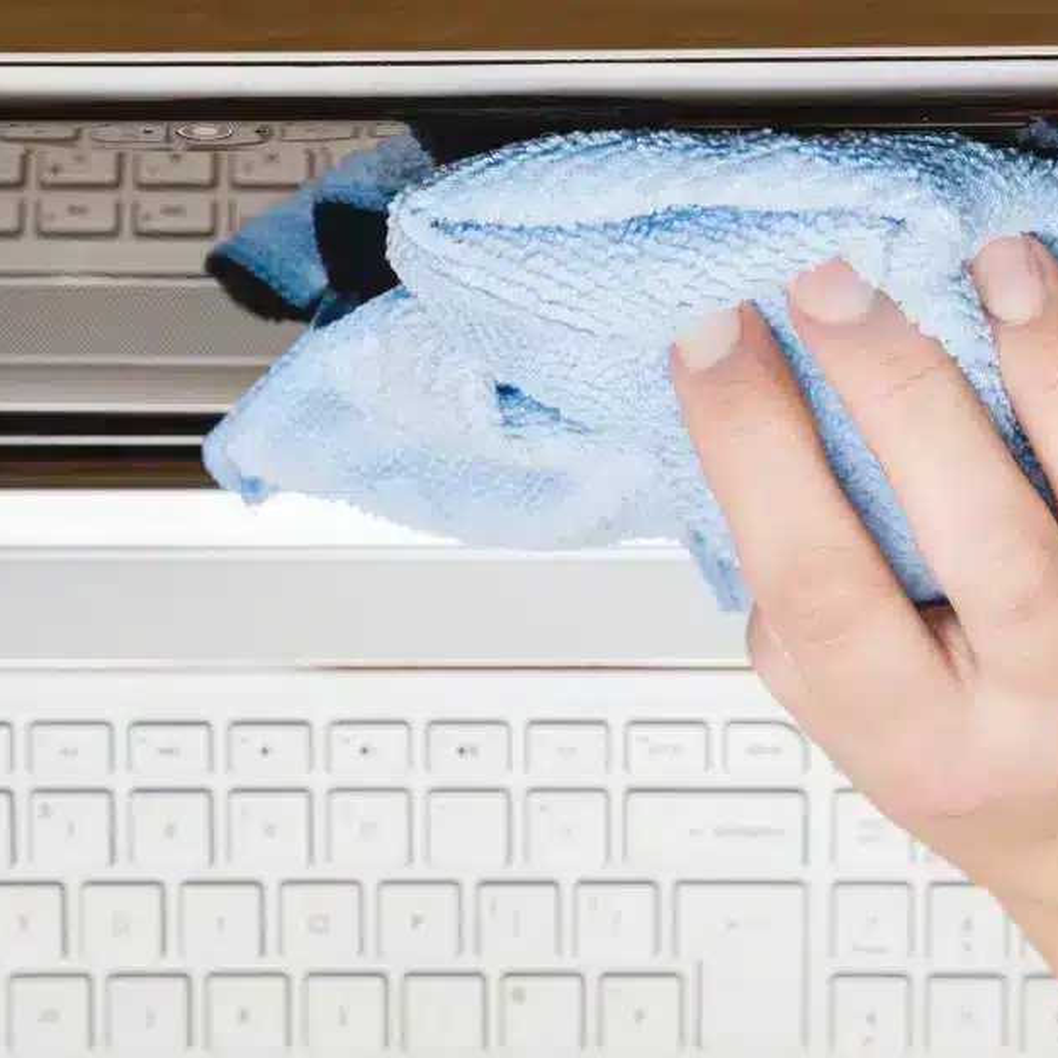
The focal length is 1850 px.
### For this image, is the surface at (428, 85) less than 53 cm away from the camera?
yes

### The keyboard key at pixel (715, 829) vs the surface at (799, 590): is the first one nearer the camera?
no

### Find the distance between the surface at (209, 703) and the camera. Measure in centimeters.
39.1 cm

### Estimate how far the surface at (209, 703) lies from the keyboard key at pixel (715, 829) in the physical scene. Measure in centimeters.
11.0 cm

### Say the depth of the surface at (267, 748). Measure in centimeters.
39.0 cm

